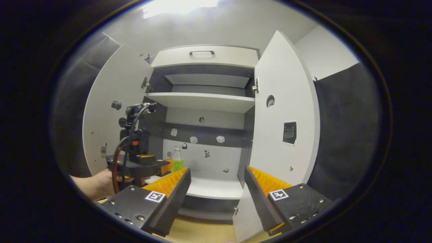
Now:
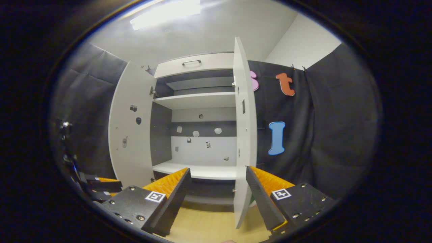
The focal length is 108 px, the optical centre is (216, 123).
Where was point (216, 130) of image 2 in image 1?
[218, 138]
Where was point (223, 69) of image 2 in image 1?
[239, 66]
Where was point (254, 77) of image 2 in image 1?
hidden
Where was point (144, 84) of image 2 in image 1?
[136, 73]
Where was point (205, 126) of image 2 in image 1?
[205, 132]
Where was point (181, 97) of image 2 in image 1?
[182, 95]
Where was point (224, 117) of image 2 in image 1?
[229, 124]
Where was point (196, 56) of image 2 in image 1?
[208, 47]
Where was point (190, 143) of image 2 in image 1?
[185, 150]
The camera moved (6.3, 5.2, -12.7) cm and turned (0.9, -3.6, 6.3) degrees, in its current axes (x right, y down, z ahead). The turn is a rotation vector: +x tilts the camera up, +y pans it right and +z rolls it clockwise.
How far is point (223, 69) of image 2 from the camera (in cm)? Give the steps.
Match in image 1: (239, 66)
Lens distortion: too large to triangulate
Estimated depth ≈ 52.1 cm
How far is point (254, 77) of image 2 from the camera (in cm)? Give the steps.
Match in image 1: hidden, so can't triangulate
Estimated depth ≈ 84.9 cm
